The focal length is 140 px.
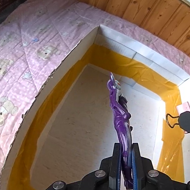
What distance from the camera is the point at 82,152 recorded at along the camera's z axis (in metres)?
0.231

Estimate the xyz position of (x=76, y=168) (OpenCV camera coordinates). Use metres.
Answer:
(-0.039, 0.127, 0.213)

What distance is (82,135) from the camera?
0.814ft

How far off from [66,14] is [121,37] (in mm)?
350

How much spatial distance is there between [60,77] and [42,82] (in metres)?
0.124

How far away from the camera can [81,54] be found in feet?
0.780

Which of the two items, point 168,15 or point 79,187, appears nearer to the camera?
point 79,187

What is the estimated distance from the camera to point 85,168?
216mm

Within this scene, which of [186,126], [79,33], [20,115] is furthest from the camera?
[79,33]

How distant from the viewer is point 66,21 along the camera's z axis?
43.6cm

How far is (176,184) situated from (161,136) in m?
0.229

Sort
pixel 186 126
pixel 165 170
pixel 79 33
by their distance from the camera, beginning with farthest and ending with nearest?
1. pixel 79 33
2. pixel 165 170
3. pixel 186 126

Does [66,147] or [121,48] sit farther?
[121,48]

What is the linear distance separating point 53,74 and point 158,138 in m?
0.252

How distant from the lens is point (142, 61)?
0.873 feet

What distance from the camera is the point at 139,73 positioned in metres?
0.294

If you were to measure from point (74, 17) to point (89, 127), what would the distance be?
417 millimetres

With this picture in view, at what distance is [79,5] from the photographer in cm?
52.2

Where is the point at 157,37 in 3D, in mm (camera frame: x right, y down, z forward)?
(261, -265, 521)

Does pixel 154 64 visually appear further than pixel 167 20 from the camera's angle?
No

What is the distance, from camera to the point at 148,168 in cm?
7.6

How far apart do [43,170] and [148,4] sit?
64.6 cm

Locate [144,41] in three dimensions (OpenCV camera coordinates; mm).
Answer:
(183, -216, 481)
